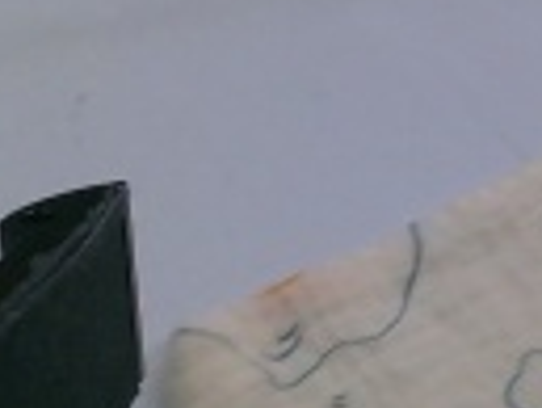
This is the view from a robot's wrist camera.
Going by depth from the camera, is the spot at pixel (x=485, y=401) the nearer one relative to the spot at pixel (x=123, y=128)? Answer yes or no.
yes

Which of the spot at pixel (x=157, y=60) or the spot at pixel (x=115, y=380) is the shorter distance from the camera?
the spot at pixel (x=115, y=380)

depth from camera for the spot at pixel (x=518, y=372)
211 millimetres

What's the distance between the spot at pixel (x=123, y=128) and the spot at pixel (x=157, y=60)?
32 millimetres

What distance is the spot at pixel (x=405, y=254) from the camera at?
234 millimetres

what depth is the spot at pixel (x=317, y=94) at
275 millimetres

How much distance lies between the spot at pixel (x=317, y=94) and the spot at pixel (x=518, y=372), point to point?
107 millimetres

How far are the spot at pixel (x=485, y=401) and the spot at pixel (x=405, y=254) from each other?
46 millimetres

